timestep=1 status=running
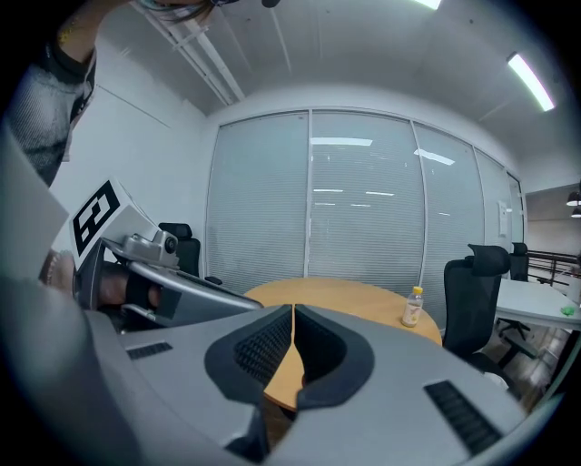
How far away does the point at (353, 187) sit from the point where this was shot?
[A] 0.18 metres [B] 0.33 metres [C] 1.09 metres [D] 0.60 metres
[C]
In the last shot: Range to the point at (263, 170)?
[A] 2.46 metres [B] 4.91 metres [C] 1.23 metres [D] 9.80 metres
[C]
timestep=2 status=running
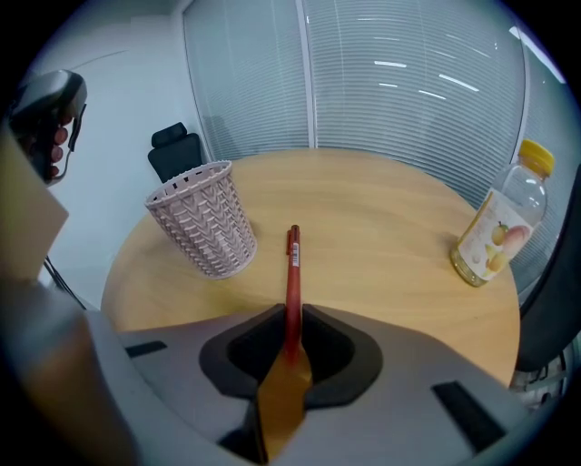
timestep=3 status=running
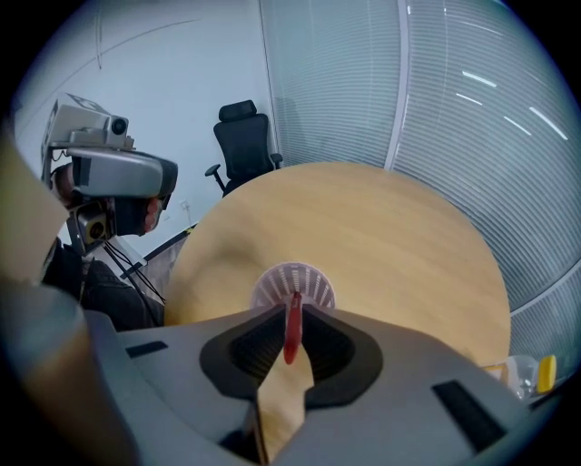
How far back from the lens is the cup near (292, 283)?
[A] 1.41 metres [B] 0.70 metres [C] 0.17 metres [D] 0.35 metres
[C]
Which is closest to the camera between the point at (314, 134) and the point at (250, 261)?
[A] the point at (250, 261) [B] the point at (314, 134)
[A]
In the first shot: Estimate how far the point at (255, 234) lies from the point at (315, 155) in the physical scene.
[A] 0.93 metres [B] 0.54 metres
[A]
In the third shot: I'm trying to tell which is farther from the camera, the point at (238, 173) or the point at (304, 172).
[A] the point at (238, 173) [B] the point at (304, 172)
[A]
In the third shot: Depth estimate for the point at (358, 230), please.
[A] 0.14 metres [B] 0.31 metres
[B]
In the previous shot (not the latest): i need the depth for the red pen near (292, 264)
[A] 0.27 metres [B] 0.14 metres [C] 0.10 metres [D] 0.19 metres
[B]
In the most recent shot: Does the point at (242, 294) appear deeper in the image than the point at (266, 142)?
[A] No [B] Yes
[A]
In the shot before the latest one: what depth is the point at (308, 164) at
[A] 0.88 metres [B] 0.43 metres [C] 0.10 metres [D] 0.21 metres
[B]
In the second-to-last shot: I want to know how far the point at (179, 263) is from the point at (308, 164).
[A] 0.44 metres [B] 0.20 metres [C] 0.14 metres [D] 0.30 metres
[A]
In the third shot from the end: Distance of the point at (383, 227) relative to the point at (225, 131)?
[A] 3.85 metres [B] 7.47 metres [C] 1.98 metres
[C]
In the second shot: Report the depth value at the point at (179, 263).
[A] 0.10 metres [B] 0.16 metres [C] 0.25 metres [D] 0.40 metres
[B]
